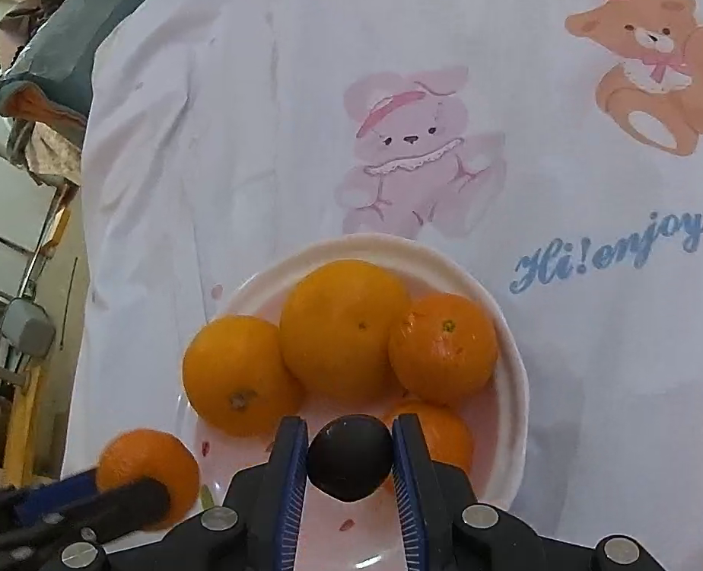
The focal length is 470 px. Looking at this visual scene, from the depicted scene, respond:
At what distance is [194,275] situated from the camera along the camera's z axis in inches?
12.59

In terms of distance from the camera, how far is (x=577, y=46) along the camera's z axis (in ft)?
0.753

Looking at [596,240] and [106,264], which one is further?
[106,264]

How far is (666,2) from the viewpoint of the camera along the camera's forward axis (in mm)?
203

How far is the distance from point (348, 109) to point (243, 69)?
0.168 meters

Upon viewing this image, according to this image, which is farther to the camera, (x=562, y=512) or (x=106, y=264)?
(x=106, y=264)

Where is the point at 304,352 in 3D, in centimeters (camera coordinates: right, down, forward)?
(-2.1, 2.9, 20.4)

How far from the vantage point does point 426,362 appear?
172 millimetres

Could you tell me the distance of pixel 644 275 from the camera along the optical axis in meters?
0.167

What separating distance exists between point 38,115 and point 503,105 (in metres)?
0.480

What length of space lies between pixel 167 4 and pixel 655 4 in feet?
1.782

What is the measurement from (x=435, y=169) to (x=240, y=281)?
14.0 centimetres

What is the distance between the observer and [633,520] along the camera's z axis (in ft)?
0.429

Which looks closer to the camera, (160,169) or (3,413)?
(160,169)

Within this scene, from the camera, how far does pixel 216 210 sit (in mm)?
339

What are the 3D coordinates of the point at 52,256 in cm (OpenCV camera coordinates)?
(-150.6, -16.3, 202.7)

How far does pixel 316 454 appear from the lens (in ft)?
0.379
